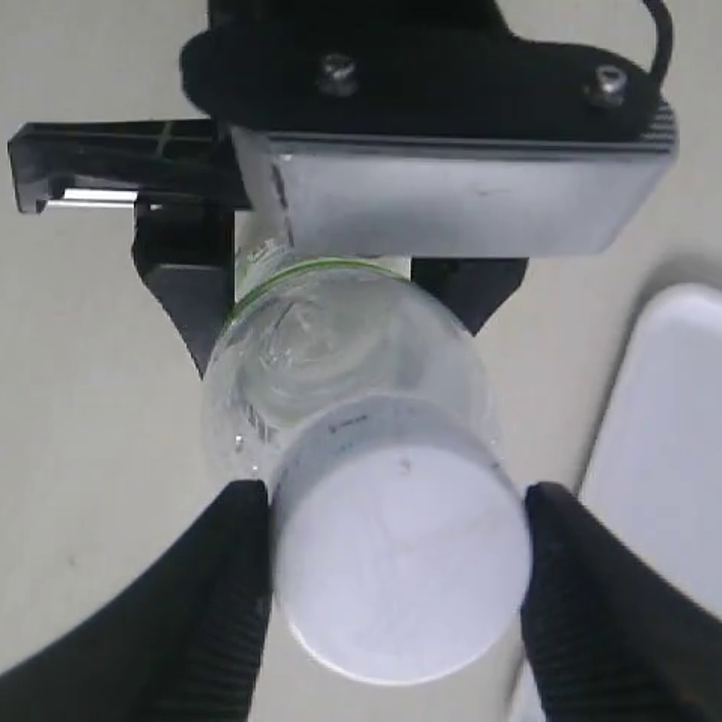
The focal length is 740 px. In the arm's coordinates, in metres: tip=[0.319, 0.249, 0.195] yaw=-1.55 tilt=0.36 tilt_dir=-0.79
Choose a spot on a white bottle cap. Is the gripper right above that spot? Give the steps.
White bottle cap: at (402, 545)
Going straight down, the gripper lands at: (399, 540)
Offset right in the image ≈ -0.003 m
Offset up in the image ≈ 0.004 m
Image right, in the arm's axes = (cos(yaw), sin(yaw)) = (cos(-1.55), sin(-1.55)) = (0.021, -1.000)
Image up, in the arm's axes = (-sin(yaw), cos(yaw)) = (1.000, 0.021)
Move = offset right * image right + offset up * image up = -0.003 * (0.021, -1.000) + 0.004 * (1.000, 0.021) = (0.004, 0.003) m
Target = tip + move = (0.319, 0.249) + (0.004, 0.003) = (0.323, 0.252) m
Distance to move = sqrt(0.004^2 + 0.003^2) = 0.005 m
Lined up (within 0.02 m)? 0.005 < 0.02, so yes
